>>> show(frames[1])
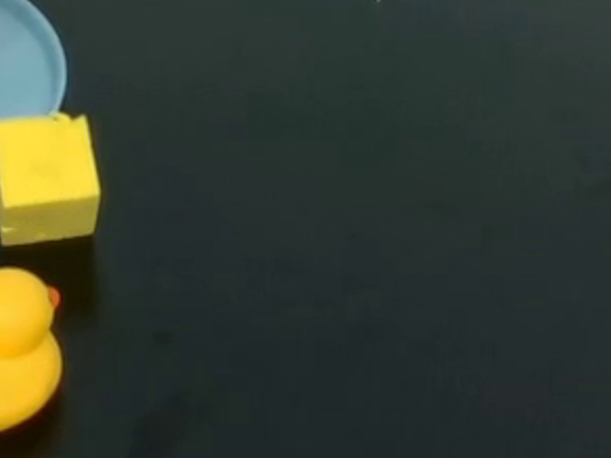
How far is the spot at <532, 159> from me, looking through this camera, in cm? 44 centimeters.
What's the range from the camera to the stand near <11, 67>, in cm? 43 centimeters.
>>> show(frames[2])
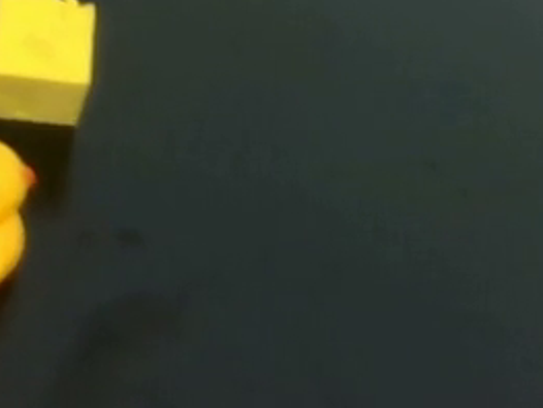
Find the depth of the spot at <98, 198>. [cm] 36 centimeters.
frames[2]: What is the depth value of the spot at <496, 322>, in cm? 37 centimeters.
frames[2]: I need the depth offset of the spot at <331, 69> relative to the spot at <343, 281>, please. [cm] 6 centimeters.
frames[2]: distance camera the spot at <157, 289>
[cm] 35 centimeters.
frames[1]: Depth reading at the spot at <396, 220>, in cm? 41 centimeters.
